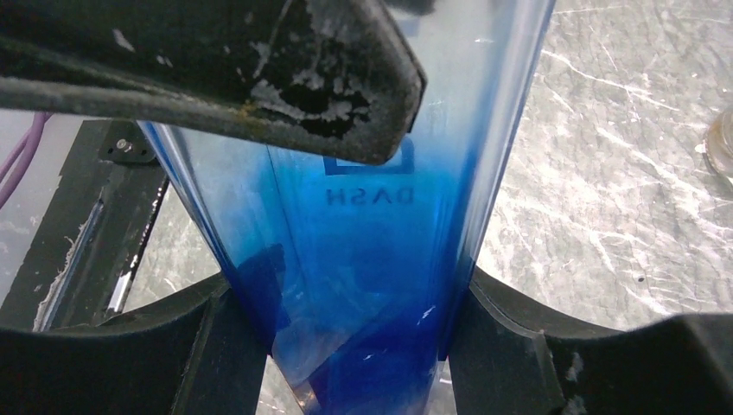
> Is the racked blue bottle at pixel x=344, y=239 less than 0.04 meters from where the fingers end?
no
